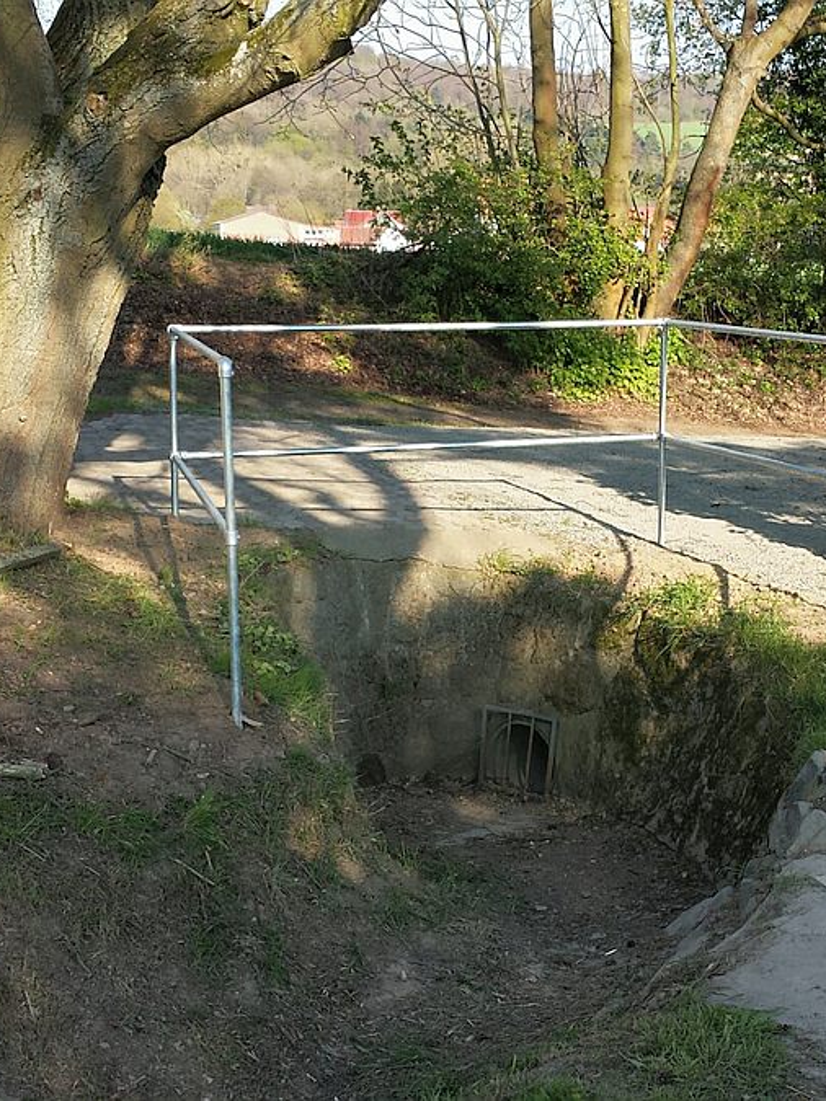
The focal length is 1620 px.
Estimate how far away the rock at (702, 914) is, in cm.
642.6
